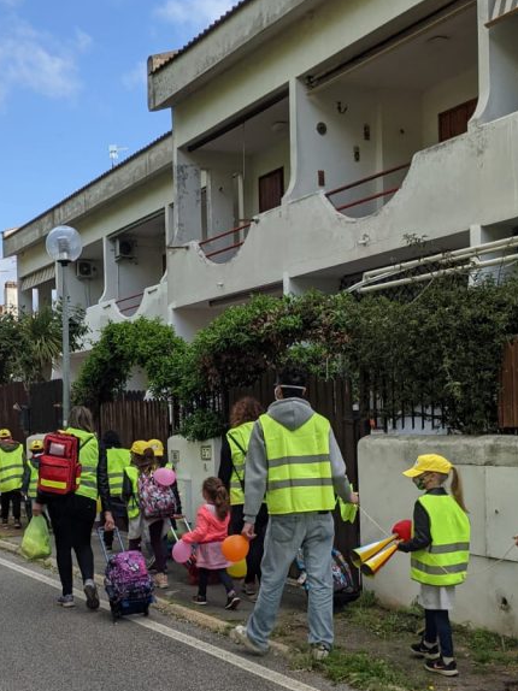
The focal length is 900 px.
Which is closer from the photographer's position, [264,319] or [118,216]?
[264,319]

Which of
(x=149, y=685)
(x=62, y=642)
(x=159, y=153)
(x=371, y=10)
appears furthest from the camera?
(x=159, y=153)

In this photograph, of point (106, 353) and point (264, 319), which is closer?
point (264, 319)

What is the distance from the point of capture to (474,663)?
20.2 ft

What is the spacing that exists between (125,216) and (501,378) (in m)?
18.3

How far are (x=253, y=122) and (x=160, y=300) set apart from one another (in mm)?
4281

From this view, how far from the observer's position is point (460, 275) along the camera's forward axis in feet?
26.6

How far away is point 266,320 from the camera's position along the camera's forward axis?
1029 cm

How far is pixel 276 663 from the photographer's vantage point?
237 inches

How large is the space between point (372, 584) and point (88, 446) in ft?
9.27

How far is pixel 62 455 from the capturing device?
25.5 ft

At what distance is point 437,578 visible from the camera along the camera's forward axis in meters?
5.81

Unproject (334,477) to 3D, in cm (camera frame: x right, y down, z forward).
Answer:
(51, 91, 624)

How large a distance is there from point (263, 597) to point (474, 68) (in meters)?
11.9

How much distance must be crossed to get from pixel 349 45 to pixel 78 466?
9503 millimetres

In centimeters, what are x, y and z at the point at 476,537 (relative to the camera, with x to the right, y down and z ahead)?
(166, 148, 702)

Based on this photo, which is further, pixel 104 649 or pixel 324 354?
pixel 324 354

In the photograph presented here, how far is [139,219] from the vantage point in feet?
77.1

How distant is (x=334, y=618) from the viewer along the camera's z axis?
24.3 feet

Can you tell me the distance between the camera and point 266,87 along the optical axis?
1668cm

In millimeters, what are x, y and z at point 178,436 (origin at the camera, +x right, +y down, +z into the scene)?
(-1084, 1231, 12126)

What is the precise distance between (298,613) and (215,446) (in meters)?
3.88

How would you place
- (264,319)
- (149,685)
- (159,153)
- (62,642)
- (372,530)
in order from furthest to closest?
(159,153) → (264,319) → (372,530) → (62,642) → (149,685)
